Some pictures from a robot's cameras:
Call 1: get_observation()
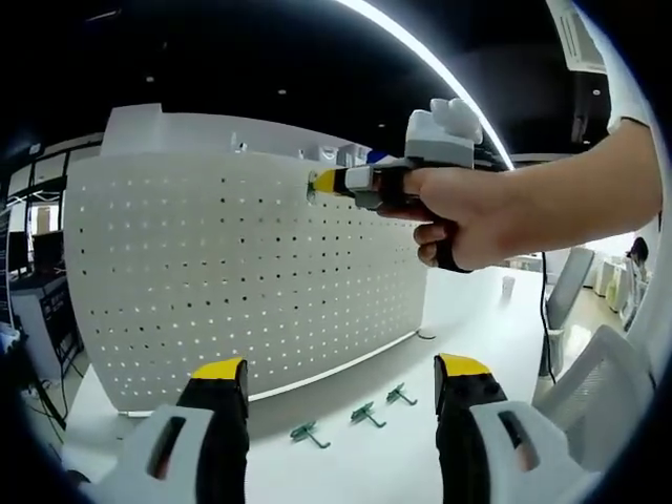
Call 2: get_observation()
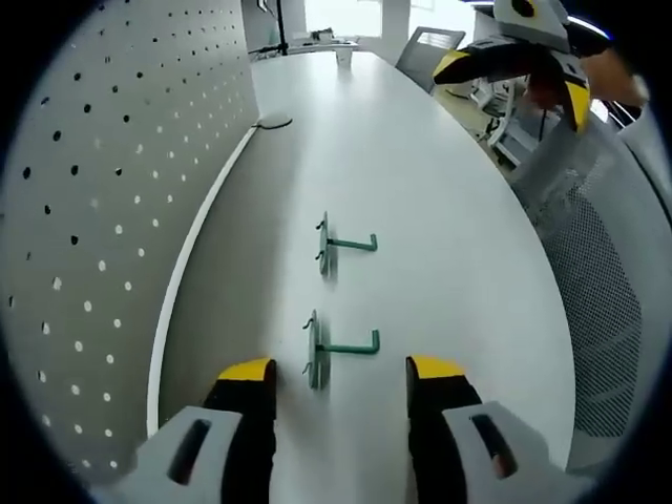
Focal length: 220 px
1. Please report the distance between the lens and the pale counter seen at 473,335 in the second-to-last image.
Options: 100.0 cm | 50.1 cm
50.1 cm
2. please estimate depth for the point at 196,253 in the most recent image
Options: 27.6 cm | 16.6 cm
16.6 cm
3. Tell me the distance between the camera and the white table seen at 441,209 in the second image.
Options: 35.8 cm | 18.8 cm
18.8 cm
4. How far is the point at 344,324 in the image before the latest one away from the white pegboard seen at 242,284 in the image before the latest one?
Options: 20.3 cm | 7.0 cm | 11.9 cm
20.3 cm
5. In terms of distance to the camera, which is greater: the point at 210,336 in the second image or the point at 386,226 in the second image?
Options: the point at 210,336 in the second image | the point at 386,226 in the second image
the point at 386,226 in the second image
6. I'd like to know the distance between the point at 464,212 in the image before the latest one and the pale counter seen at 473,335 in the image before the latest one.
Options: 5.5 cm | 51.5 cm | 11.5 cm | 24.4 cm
51.5 cm
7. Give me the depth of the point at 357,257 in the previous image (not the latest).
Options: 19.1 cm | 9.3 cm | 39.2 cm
39.2 cm
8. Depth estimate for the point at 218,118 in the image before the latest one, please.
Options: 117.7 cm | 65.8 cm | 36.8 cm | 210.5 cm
210.5 cm
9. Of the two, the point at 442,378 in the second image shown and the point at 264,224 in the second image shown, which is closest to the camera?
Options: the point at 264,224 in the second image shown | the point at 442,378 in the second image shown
the point at 442,378 in the second image shown
